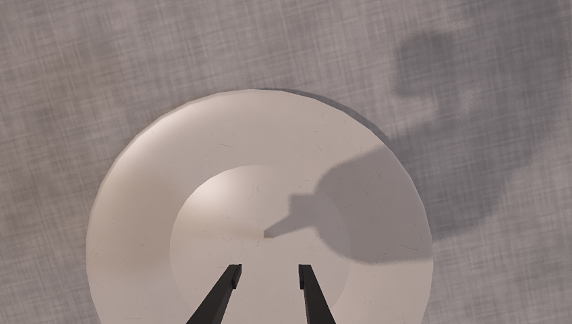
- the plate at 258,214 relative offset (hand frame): 12mm left, 23mm up and 39mm forward
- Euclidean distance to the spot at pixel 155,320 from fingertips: 116mm
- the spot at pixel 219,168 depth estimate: 187mm
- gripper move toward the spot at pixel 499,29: 165mm right, 161mm up and 34mm forward
